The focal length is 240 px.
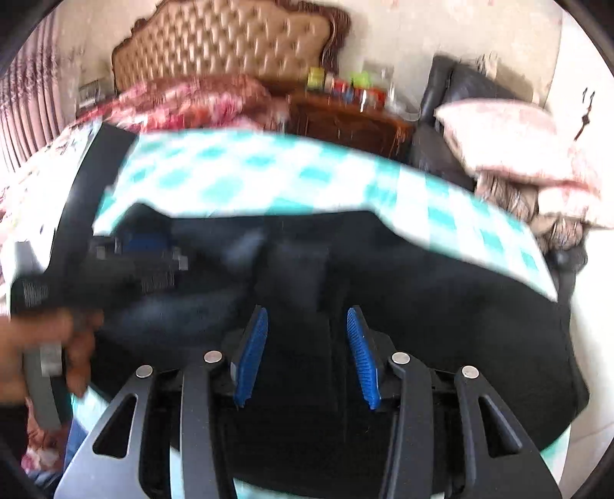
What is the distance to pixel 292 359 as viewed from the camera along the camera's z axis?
5.73 inches

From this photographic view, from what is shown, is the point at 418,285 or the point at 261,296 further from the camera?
the point at 418,285

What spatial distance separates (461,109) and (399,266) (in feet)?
2.683

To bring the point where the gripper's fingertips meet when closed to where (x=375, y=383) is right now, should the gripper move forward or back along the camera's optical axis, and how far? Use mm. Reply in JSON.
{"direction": "back", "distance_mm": 61}

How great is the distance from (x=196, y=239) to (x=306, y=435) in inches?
7.16

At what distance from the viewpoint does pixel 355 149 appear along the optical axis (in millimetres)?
968

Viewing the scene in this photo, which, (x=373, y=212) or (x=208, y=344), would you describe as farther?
(x=373, y=212)

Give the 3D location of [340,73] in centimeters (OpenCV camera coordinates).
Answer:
(18.3, -104.0, 106.3)

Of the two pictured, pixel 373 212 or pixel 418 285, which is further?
pixel 373 212

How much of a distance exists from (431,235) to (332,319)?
221mm

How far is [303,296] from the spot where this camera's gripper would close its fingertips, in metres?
0.049

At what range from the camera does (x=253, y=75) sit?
3.619 ft

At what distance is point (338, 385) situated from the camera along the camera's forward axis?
0.462 ft

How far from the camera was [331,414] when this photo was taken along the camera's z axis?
0.420 feet

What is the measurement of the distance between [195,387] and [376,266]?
0.643 feet

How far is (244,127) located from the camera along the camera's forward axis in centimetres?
83.5

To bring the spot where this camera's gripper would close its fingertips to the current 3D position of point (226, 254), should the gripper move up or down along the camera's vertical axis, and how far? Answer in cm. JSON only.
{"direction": "up", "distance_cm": 3.7}

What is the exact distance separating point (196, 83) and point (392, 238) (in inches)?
54.58

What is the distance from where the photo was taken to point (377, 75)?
39.77 inches

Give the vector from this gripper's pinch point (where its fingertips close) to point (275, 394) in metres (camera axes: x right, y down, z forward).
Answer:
(-0.022, 0.050, 0.001)

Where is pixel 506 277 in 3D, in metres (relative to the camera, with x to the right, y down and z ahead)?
(0.243, 0.027, 0.215)

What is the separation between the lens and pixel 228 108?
834mm

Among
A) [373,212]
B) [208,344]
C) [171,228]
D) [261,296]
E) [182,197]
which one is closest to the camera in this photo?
[208,344]

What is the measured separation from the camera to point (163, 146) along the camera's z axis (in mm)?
458

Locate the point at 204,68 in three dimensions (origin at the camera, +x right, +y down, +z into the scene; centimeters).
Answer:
(-69.4, -124.4, 109.6)

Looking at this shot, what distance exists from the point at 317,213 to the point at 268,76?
1332 millimetres

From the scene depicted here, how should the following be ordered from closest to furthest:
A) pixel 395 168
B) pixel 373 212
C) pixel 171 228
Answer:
pixel 171 228 → pixel 373 212 → pixel 395 168
